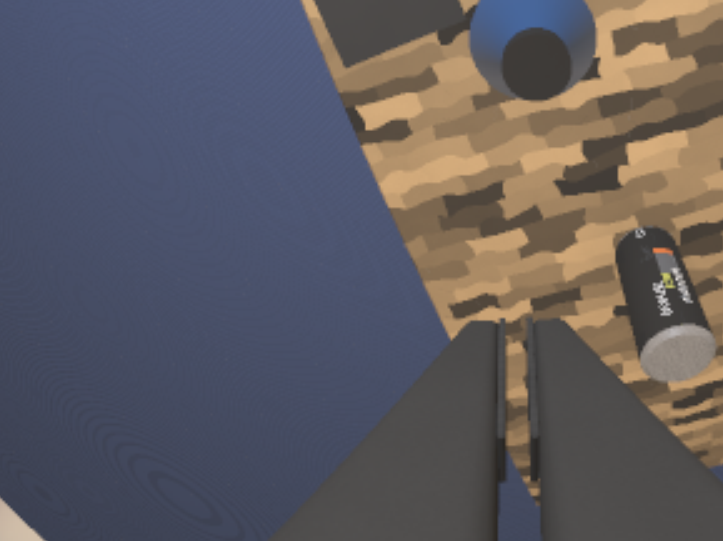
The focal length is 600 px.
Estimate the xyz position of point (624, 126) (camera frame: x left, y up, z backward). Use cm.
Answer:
(-19.3, 10.4, -40.0)

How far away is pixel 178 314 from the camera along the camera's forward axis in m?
2.041

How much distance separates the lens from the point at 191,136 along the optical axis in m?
1.614

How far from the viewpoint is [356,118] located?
447mm

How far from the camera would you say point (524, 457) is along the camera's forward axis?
640 millimetres

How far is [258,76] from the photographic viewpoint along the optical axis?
1.461 metres

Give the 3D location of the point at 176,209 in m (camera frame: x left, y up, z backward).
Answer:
(0.571, 0.166, -1.775)

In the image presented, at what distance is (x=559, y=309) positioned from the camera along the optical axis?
20.04 inches

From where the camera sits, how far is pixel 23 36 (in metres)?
1.574

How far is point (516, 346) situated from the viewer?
0.544 metres
